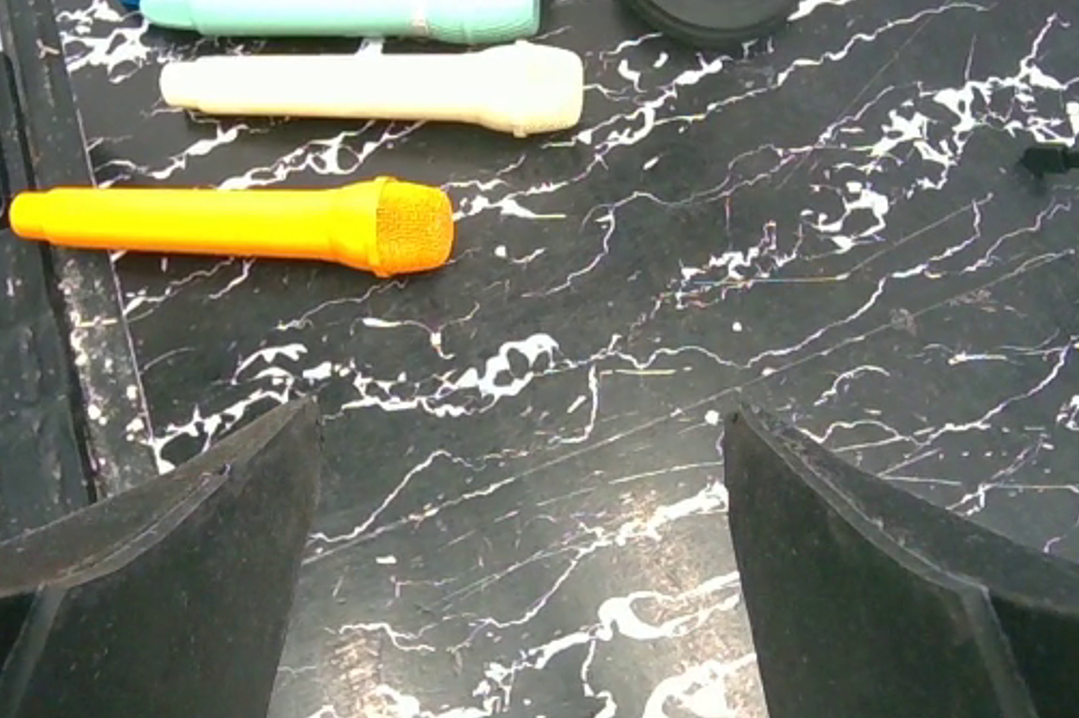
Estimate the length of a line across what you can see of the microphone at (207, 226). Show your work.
Real size ≈ 23.5 cm
Opposite edges: (11, 226), (452, 226)
Apparent size = 452 − 11 = 441 px
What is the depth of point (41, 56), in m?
0.51
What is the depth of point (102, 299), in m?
0.45
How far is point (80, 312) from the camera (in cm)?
44.9
